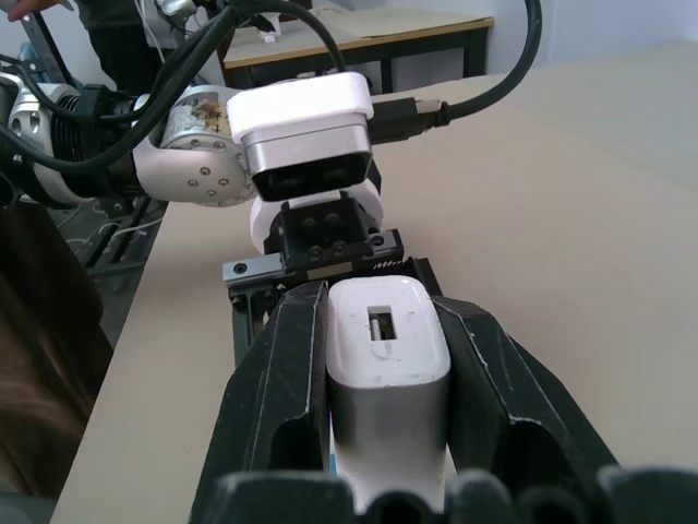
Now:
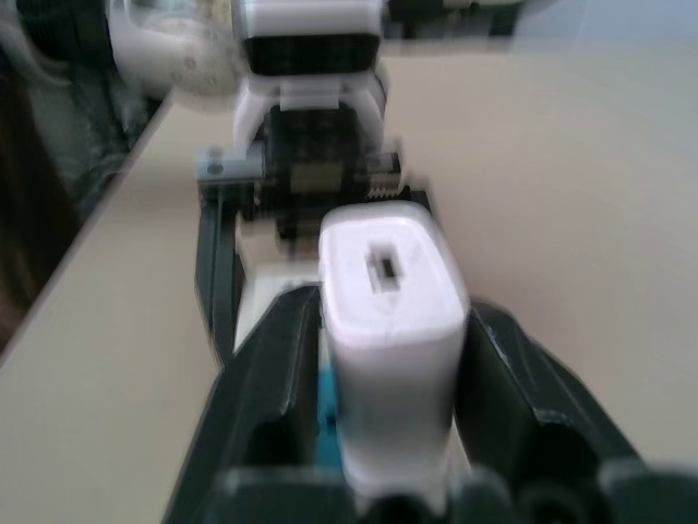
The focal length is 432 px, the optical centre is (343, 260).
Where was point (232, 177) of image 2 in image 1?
[256, 273]
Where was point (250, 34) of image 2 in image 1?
[258, 169]
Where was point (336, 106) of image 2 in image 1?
[338, 197]
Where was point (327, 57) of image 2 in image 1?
[328, 174]
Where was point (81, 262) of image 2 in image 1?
[124, 358]
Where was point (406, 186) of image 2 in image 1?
[409, 256]
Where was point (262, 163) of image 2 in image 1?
[281, 261]
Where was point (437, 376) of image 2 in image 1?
moved
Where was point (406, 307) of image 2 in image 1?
moved
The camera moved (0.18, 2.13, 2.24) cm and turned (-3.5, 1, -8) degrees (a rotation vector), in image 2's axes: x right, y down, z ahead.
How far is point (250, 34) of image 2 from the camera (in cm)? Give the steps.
Match in image 1: (258, 169)
Lens distortion: small
Without the rotation = (258, 169) rotated by (3.5, -1, 8) degrees = (264, 129)
Disparity in y = 129 − 34 = 95 px
Pixels from centre = 129 − 260 = -131 px
Depth = (focal length × move down − pixels from centre × move ahead) ÷ disparity = (432 × 2.13 − (-131) × 2.24) ÷ 95 = (920.16 − (-293.44)) ÷ 95 = 1213.6 ÷ 95 = 12.8 cm
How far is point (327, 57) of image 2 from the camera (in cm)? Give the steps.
Match in image 1: (328, 174)
Lens distortion: small
Without the rotation = (328, 174) rotated by (3.5, -1, 8) degrees = (334, 144)
Disparity in y = 144 − 57 = 87 px
Pixels from centre = 144 − 260 = -116 px
Depth = (focal length × move down − pixels from centre × move ahead) ÷ disparity = (432 × 2.13 − (-116) × 2.24) ÷ 87 = (920.16 − (-259.84)) ÷ 87 = 1180 ÷ 87 = 13.6 cm
